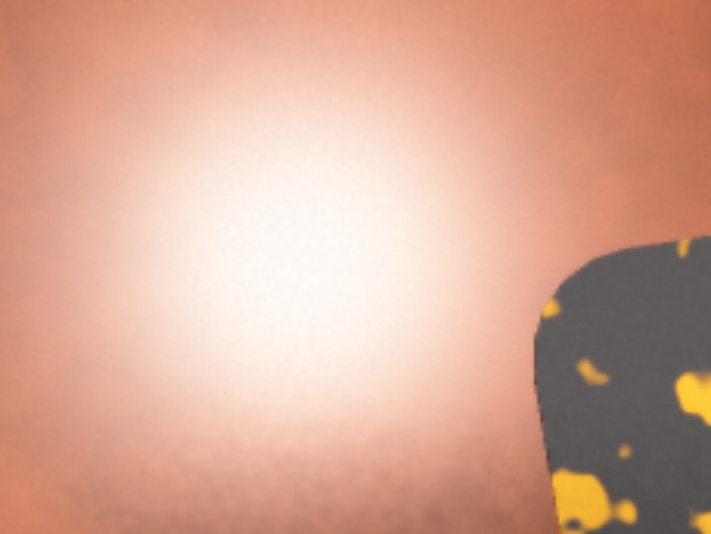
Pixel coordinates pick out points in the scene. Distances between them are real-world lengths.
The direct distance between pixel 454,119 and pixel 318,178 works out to 2cm.
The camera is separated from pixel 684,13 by 20cm.
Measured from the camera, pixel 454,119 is 20cm away.
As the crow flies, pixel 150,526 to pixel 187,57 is 7cm.
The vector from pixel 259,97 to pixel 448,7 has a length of 3cm.
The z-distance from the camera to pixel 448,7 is 20cm.
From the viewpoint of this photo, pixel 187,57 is 20cm away.
